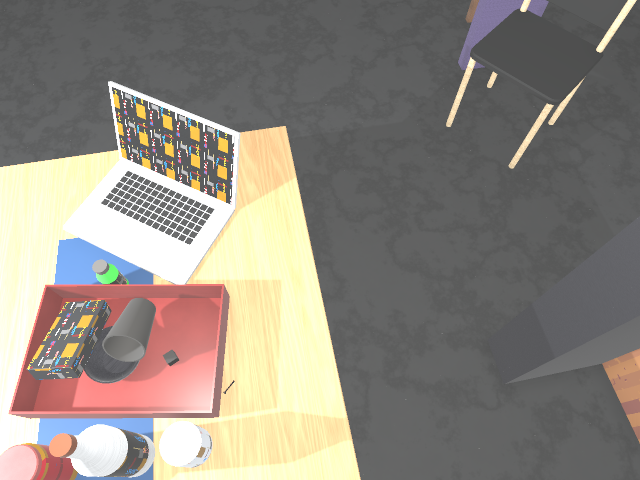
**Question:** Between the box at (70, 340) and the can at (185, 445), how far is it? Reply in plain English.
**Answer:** About 31.8 cm, straight-line.

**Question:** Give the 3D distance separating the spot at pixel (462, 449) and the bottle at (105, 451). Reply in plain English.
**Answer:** It's about 136.3 cm.

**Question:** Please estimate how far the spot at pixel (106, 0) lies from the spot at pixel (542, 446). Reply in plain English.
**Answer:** Estimated: 326.3 cm.

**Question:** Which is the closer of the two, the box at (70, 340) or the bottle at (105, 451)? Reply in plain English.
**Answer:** The bottle is the nearer one.

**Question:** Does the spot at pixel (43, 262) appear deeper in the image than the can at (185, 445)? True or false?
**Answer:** true

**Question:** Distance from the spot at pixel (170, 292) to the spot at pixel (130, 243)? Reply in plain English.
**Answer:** That's roughly 18.3 cm.

